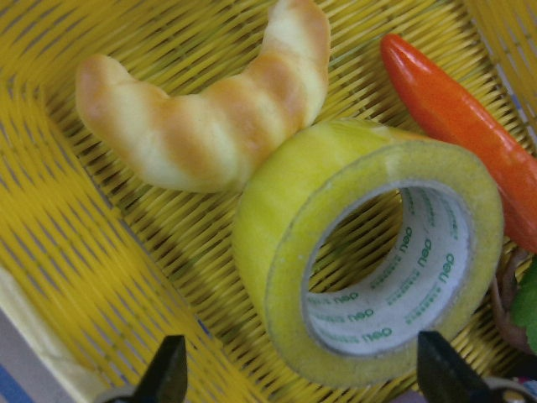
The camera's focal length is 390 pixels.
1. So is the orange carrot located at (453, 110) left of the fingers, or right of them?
right
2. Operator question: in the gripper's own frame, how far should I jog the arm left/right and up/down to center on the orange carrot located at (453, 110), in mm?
right by 82 and up by 101
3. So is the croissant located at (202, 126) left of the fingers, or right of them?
left
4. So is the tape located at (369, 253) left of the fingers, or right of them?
right
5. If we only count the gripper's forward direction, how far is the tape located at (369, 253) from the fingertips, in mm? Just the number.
65
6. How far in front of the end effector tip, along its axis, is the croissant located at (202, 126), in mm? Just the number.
10
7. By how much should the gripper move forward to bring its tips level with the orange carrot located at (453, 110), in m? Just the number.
0.051
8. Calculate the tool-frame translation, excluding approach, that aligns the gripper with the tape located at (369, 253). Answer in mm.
right by 44 and up by 23
